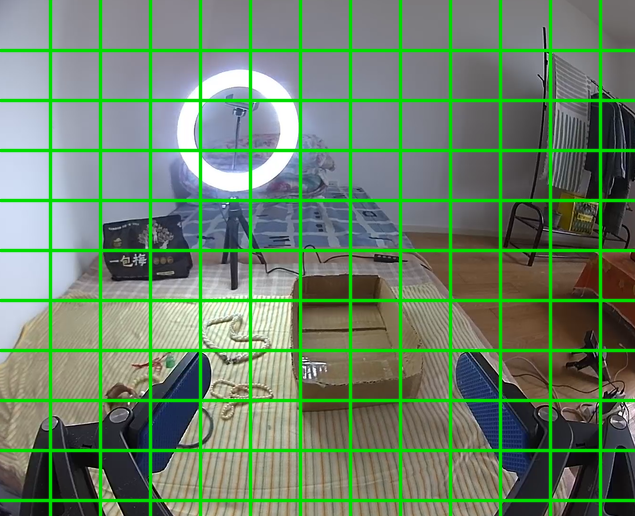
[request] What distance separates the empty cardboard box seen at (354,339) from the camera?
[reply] About 47.6 centimetres
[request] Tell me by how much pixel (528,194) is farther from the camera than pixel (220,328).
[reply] About 137.8 centimetres
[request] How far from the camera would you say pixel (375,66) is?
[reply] About 151.4 centimetres
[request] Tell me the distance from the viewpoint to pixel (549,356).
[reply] About 80.6 centimetres
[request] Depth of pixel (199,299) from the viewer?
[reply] About 57.4 centimetres
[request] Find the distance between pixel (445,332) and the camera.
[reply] About 48.7 centimetres
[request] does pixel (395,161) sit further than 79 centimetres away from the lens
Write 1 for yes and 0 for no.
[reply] 1
